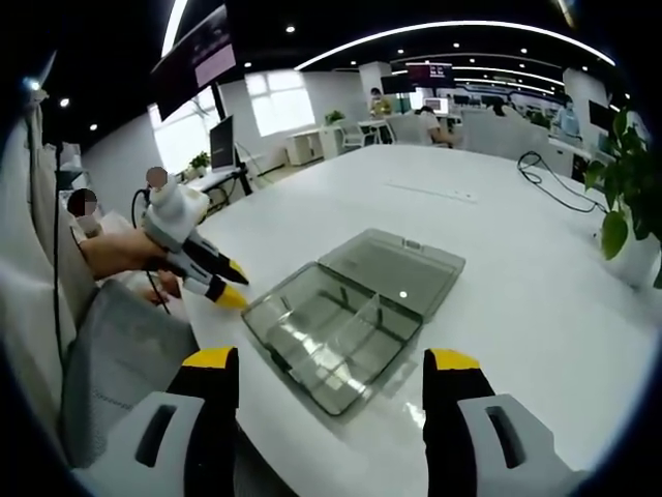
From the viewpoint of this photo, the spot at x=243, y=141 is 4054 mm away.
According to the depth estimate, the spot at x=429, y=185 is 530 mm from the camera.
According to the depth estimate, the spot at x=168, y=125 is 2913 mm from the camera.
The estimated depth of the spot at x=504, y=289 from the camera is 222 mm.
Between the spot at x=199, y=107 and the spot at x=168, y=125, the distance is 752 mm.
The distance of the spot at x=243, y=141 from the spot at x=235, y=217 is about 4441 mm.
